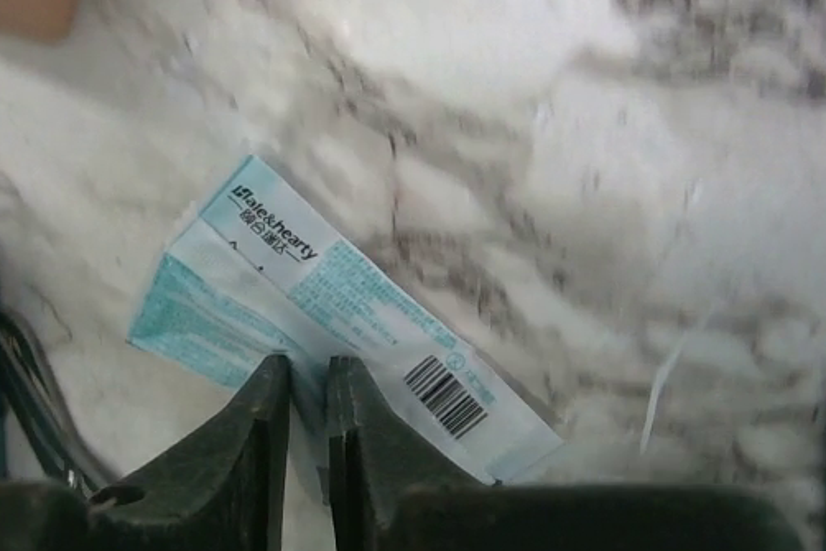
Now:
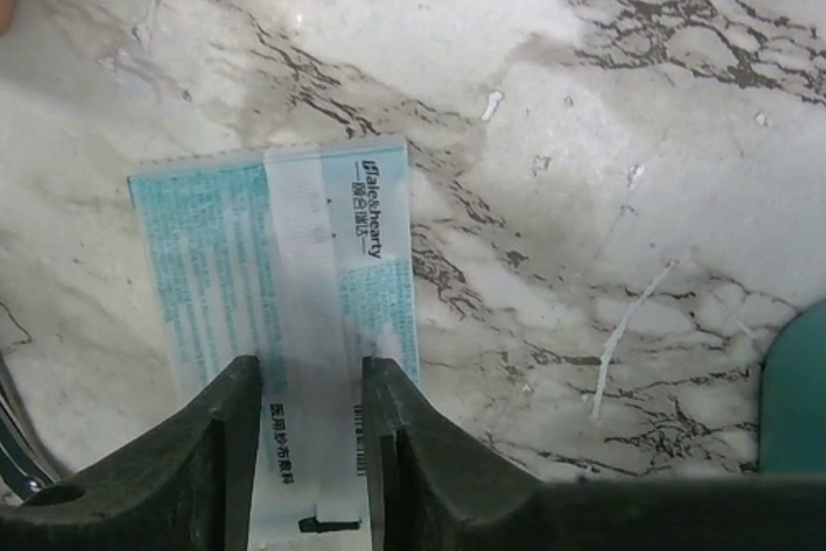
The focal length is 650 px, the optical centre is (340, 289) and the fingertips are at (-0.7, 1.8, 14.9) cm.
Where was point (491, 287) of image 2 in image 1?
[534, 306]
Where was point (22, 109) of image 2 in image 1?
[76, 113]
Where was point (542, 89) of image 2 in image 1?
[593, 103]
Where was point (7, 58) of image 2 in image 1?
[64, 63]
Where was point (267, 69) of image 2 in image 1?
[312, 80]
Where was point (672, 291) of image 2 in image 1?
[731, 321]
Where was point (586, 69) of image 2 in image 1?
[642, 83]
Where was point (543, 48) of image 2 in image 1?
[596, 61]
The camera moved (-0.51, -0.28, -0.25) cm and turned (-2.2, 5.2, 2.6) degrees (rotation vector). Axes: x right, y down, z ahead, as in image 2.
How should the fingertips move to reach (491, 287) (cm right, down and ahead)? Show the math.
In image 1: (534, 306)
Lens distortion: small
With the camera's turn undone = (534, 306) rotated by (2.2, -5.2, -2.6) degrees = (471, 274)
Shift in x = 471 - 491 = -20 px
Pixels from centre = 471 - 340 = 131 px
Depth = (focal length * move right - pixels from centre * move ahead) / shift = (650 * (-0.51) - 131 * (-0.25)) / (-20) = (-331.5 - (-32.75)) / (-20) = -298.75 / (-20) = 14.9 cm
Right of the camera = (x - centre x) * depth / focal length = (491 - 340) * 14.9 / 650 = 3.5 cm
Down from the camera = (y - centre y) * depth / focal length = (287 - 289) * 14.9 / 650 = 0.0 cm
From the fingertips = (right, down, depth) - fingertips = (3.5, 0.0, 14.9) - (-0.7, 1.8, 14.9) = (4.2, -1.8, 0.0) cm
Would closing now pinch that exact spot? maybe
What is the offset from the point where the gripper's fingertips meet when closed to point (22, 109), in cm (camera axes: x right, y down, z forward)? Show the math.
In image 1: (76, 113)
Lens distortion: small
With the camera's turn undone = (76, 113) rotated by (2.2, -5.2, -2.6) degrees = (-8, 92)
Shift in x = -8 - 22 = -30 px
Pixels from centre = -8 - 340 = -348 px
Depth = (focal length * move right - pixels from centre * move ahead) / shift = (650 * (-0.51) - (-348) * (-0.25)) / (-30) = (-331.5 - 87) / (-30) = -418.5 / (-30) = 13.9 cm
Right of the camera = (x - centre x) * depth / focal length = (22 - 340) * 13.9 / 650 = -6.8 cm
Down from the camera = (y - centre y) * depth / focal length = (109 - 289) * 13.9 / 650 = -3.8 cm
From the fingertips = (right, down, depth) - fingertips = (-6.8, -3.8, 13.9) - (-0.7, 1.8, 14.9) = (-6.1, -5.6, -1.0) cm
Would closing now pinch that exact spot? no
